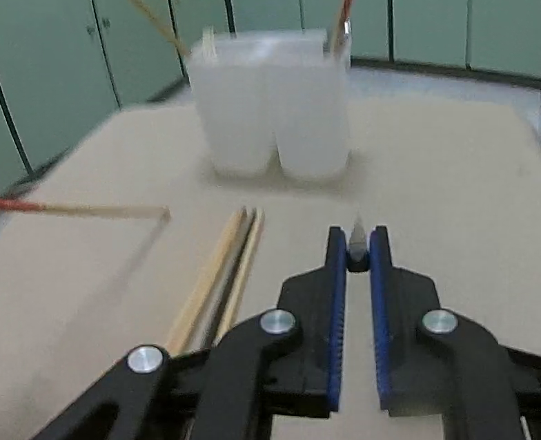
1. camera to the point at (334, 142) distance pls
38 cm
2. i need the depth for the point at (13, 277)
35 cm
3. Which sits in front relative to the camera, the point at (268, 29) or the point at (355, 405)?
the point at (355, 405)
